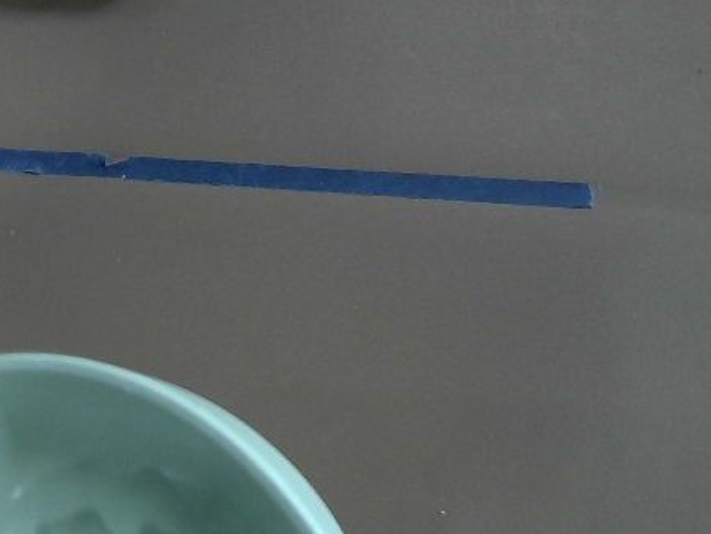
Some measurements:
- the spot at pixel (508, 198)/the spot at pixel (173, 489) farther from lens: spot at pixel (508, 198)
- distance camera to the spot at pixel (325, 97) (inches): 12.0
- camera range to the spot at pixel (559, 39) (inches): 12.0
